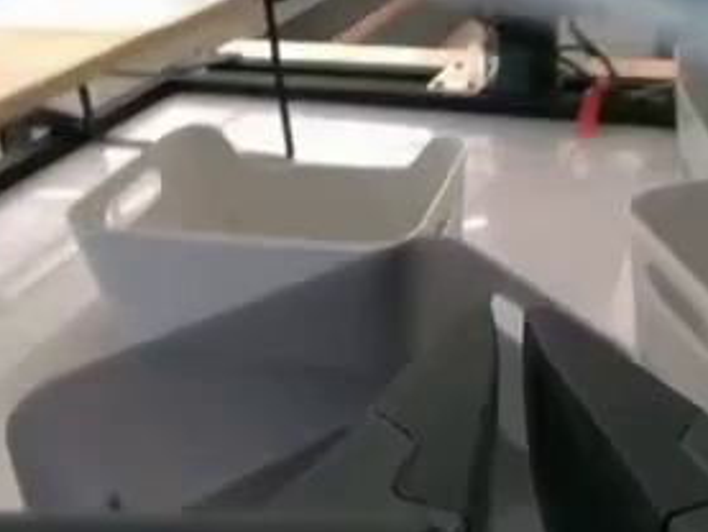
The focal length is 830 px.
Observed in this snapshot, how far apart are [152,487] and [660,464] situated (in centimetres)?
34.3

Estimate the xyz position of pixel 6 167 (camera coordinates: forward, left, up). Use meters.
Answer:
(0.711, 0.286, 0.083)

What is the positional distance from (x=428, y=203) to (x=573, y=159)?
0.173m

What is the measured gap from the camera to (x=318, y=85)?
0.799 m

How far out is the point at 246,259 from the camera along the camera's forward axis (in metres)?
0.403

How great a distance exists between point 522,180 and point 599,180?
5.6 centimetres

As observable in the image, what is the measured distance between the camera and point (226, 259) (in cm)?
40.8

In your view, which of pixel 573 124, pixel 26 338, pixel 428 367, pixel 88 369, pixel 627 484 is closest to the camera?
pixel 627 484

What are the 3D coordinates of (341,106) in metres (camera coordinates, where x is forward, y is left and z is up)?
(0.776, 0.010, 0.151)

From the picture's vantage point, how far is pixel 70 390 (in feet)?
1.129

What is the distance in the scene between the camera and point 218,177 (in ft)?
1.795

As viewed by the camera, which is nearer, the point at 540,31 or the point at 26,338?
the point at 26,338

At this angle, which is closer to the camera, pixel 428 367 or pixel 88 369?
pixel 428 367

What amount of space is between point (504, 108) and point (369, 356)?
38.9 cm

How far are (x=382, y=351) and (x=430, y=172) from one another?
0.153m

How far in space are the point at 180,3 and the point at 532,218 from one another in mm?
278

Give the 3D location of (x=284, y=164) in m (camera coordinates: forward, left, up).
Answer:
(0.536, 0.043, 0.066)

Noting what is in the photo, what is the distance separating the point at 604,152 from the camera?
63.0cm

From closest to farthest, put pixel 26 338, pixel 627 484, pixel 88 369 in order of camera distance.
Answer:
pixel 627 484, pixel 88 369, pixel 26 338

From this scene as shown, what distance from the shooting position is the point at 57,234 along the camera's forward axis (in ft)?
2.050

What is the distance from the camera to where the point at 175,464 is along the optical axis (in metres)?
0.382

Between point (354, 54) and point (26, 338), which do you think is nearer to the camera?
point (26, 338)

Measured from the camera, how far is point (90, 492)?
360 mm
